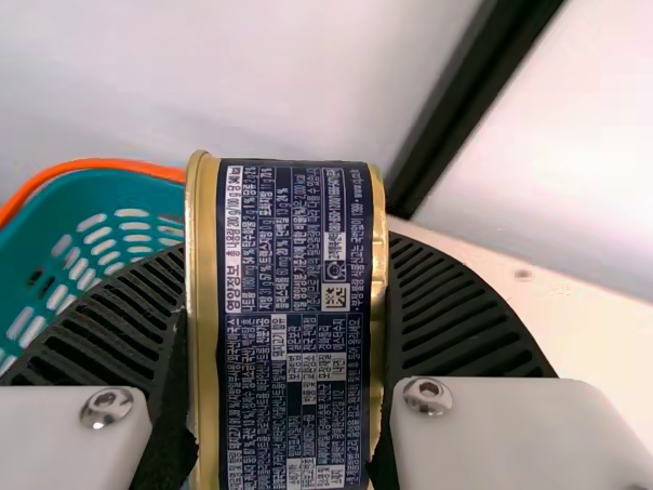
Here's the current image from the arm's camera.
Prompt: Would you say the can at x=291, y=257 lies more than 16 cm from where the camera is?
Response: No.

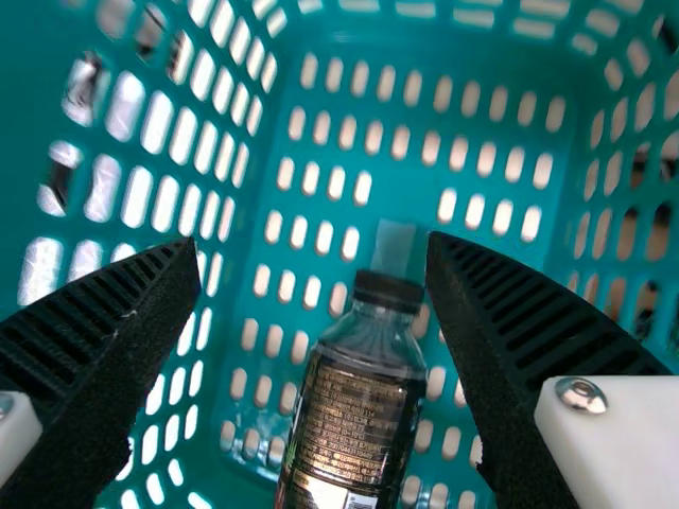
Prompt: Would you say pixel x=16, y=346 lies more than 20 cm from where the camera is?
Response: No.

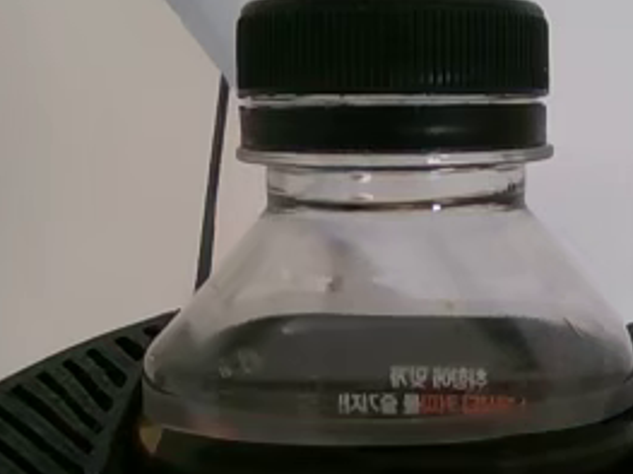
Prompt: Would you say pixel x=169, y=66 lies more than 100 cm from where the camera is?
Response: No.

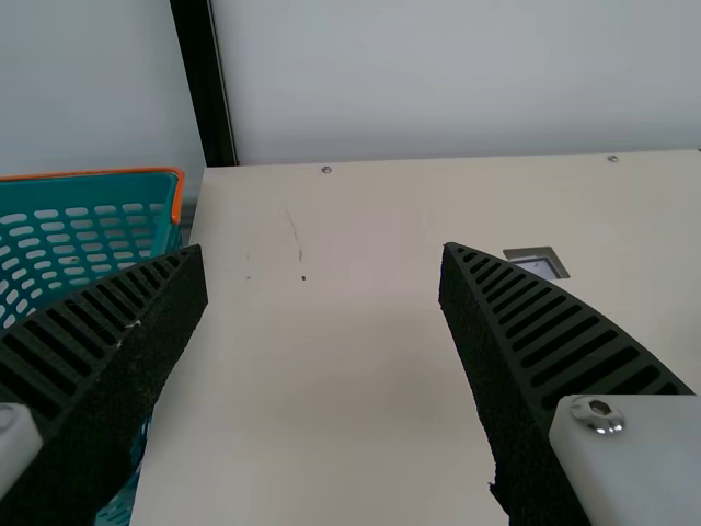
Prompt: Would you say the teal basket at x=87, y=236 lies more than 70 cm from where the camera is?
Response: No.

